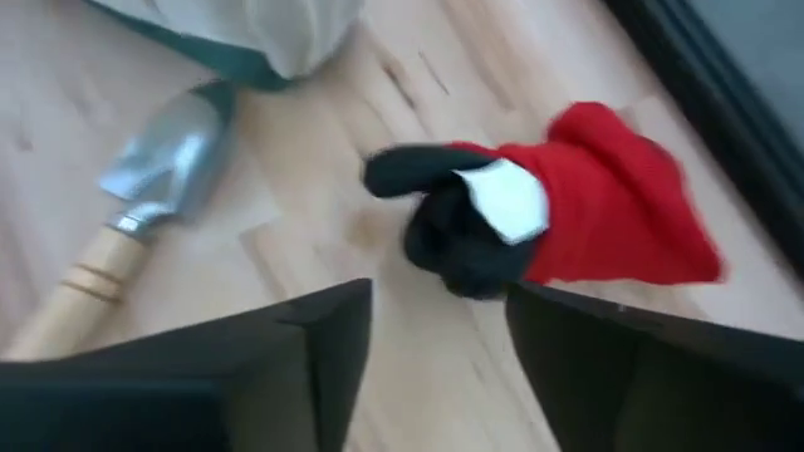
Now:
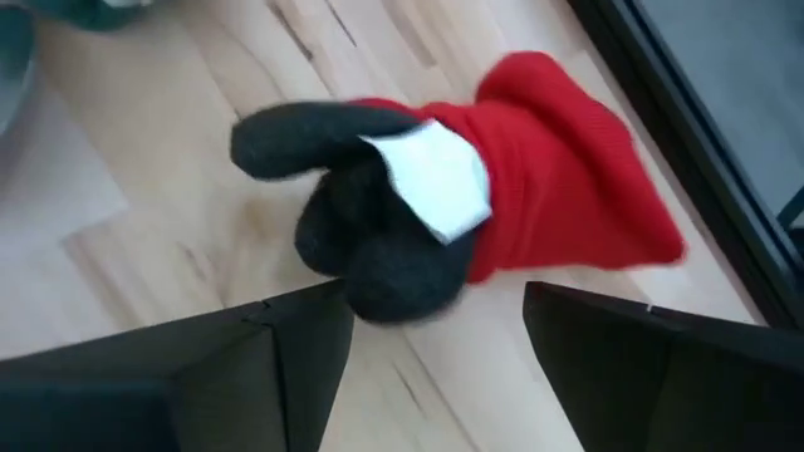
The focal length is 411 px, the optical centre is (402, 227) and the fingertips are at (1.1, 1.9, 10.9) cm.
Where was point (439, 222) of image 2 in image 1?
[505, 229]
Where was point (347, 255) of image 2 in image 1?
[439, 250]
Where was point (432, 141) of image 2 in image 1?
[504, 173]
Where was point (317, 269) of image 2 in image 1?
[415, 262]
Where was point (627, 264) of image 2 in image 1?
[675, 281]
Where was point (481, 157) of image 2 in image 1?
[542, 186]
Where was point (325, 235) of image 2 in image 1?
[422, 238]
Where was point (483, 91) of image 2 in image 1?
[548, 133]
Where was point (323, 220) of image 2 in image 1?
[422, 227]
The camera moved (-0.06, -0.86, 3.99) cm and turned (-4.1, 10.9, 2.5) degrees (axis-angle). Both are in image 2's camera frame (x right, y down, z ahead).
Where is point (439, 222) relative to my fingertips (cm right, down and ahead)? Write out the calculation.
In image 1: (505, 229)
Lens distortion: small
With the camera's turn undone = (505, 229) rotated by (4.1, -10.9, -2.5) degrees = (424, 197)
Disparity in y = 197 − 222 = -25 px
Pixels from centre = 197 − 227 = -30 px
Depth = (focal length × move down − pixels from centre × move ahead) ÷ disparity = (411 × (-0.86) − (-30) × 3.99) ÷ (-25) = (-353.46 − (-119.7)) ÷ (-25) = -233.76 ÷ (-25) = 9.4 cm
Right of the camera = (x − centre x) × depth ÷ focal length = (439 − 402) × 9.4 ÷ 411 = 0.8 cm
Down from the camera = (y − centre y) × depth ÷ focal length = (222 − 227) × 9.4 ÷ 411 = -0.1 cm
Offset = (right, down, depth) − fingertips = (0.8, -0.1, 9.4) − (1.1, 1.9, 10.9) = (-0.3, -2.0, -1.5) cm
Between the fingers? no
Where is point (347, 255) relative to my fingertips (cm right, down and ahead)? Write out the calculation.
In image 1: (439, 250)
Lens distortion: small
With the camera's turn undone = (439, 250) rotated by (4.1, -10.9, -2.5) degrees = (361, 221)
Disparity in y = 221 − 255 = -34 px
Pixels from centre = 221 − 227 = -6 px
Depth = (focal length × move down − pixels from centre × move ahead) ÷ disparity = (411 × (-0.86) − (-6) × 3.99) ÷ (-34) = (-353.46 − (-23.94)) ÷ (-34) = -329.52 ÷ (-34) = 9.7 cm
Right of the camera = (x − centre x) × depth ÷ focal length = (347 − 402) × 9.7 ÷ 411 = -1.3 cm
Down from the camera = (y − centre y) × depth ÷ focal length = (255 − 227) × 9.7 ÷ 411 = 0.7 cm
Offset = (right, down, depth) − fingertips = (-1.3, 0.7, 9.7) − (1.1, 1.9, 10.9) = (-2.4, -1.2, -1.2) cm
Between the fingers? maybe
